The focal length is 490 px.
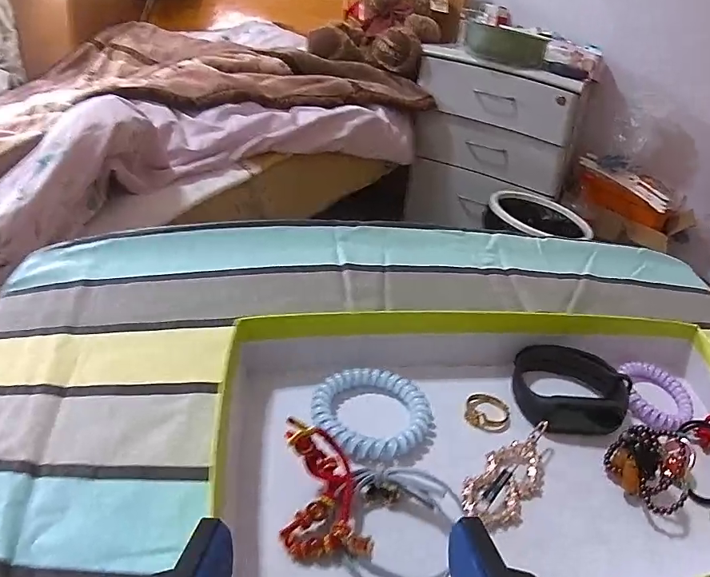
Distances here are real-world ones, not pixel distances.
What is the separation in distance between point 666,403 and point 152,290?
0.33 meters

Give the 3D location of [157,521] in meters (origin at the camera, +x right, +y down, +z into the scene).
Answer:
(-0.079, 0.089, 0.167)

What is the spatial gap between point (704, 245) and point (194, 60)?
5.293ft

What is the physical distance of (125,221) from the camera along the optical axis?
655 mm

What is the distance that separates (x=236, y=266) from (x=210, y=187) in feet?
1.64

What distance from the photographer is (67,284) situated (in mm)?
304

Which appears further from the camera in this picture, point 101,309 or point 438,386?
point 101,309

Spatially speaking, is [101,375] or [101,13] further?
[101,13]

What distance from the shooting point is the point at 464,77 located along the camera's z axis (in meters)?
1.11

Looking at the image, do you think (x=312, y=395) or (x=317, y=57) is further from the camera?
(x=317, y=57)

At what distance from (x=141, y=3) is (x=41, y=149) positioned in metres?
1.89

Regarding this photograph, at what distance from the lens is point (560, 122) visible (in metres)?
1.05

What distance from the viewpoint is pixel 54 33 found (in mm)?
1750

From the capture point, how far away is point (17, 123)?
3.391 ft

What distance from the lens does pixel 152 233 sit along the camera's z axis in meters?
0.35

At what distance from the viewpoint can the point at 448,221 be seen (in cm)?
133.6

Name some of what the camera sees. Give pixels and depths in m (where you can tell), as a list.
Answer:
- pale blue coil band (373, 413)
- grey hair ties (405, 537)
- tabletop (69, 449): 0.191 m
- red knotted bracelet (321, 505)
- shallow green-rimmed tray (576, 508): 0.184 m

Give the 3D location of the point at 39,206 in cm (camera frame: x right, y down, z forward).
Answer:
(-36.6, -11.8, 49.2)
